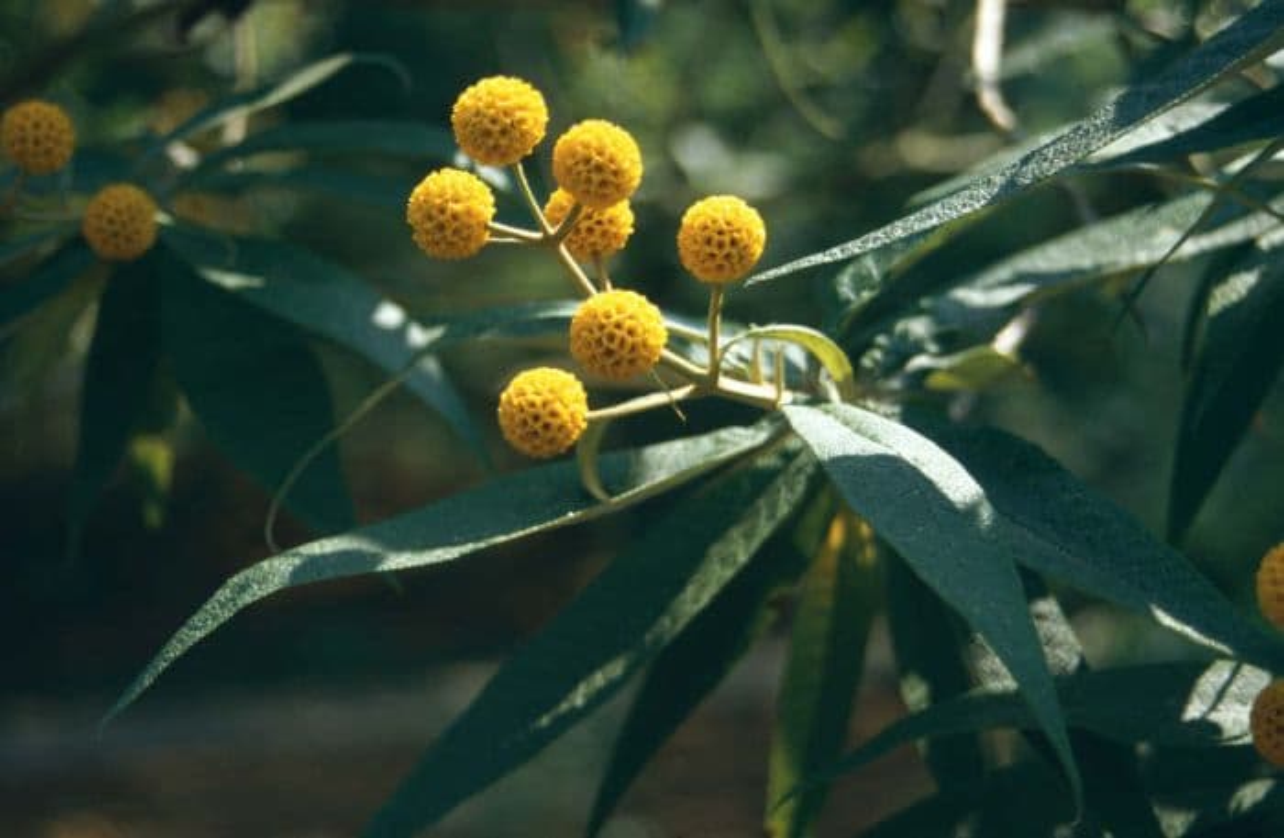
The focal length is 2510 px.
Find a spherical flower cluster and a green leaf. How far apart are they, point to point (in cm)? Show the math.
Spherical flower cluster: at (499, 120), depth ≈ 52.0 cm
Green leaf: at (457, 529), depth ≈ 52.8 cm
Difference across the image ≈ 8.6 cm
Depth difference = 52.8 - 52.0 = 0.8 cm
Total distance = √(difference across the image² + depth difference²) = √(8.6² + 0.8²) = 8.6 cm
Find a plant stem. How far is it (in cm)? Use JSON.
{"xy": [644, 402], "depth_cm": 51.8}
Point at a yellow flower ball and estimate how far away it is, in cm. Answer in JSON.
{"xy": [617, 334], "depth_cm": 50.2}
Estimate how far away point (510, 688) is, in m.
0.564
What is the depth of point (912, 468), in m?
0.491
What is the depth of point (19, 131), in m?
0.634
